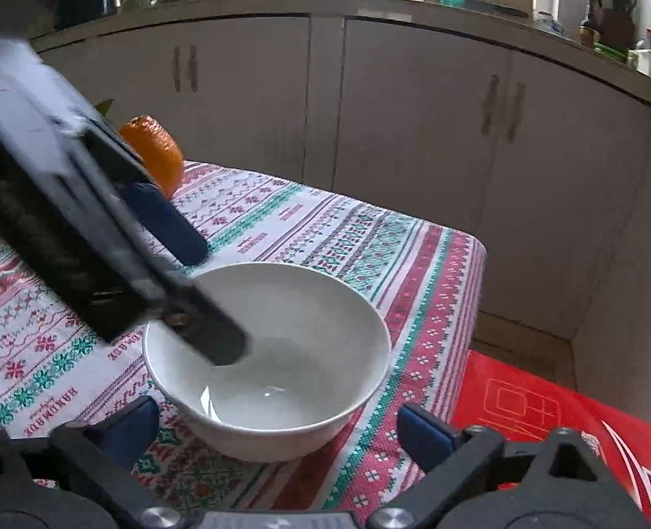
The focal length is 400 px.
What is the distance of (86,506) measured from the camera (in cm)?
4.5

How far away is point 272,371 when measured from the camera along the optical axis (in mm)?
210

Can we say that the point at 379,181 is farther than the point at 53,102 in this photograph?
Yes

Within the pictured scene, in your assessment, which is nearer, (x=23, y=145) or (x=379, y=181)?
(x=23, y=145)

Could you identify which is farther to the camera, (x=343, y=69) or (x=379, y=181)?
(x=379, y=181)

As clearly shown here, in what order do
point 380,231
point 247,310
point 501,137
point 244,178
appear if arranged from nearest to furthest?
point 247,310 → point 380,231 → point 244,178 → point 501,137

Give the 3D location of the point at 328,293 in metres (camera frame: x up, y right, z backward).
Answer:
(-0.015, 0.001, -0.206)

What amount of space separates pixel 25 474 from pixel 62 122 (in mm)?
111

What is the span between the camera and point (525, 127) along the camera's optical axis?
30.54 inches

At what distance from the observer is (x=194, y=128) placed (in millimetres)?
1086

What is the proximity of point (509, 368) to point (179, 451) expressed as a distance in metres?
0.218

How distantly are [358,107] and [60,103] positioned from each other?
866mm

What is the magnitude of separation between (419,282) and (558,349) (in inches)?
36.12

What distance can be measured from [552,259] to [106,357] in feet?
3.240

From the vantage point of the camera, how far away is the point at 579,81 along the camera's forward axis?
0.668 meters

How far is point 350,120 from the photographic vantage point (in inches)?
36.59

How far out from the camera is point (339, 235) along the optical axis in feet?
1.188

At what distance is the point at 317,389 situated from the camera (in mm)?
199

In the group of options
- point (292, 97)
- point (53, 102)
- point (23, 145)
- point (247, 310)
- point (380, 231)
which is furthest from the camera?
point (292, 97)

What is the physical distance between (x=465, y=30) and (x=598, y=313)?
2.380ft

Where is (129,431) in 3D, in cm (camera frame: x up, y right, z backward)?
(-5.2, -6.1, -10.5)

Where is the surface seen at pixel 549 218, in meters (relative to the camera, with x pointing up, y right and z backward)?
(0.125, 0.546, -0.848)

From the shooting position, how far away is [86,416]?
16.9 centimetres
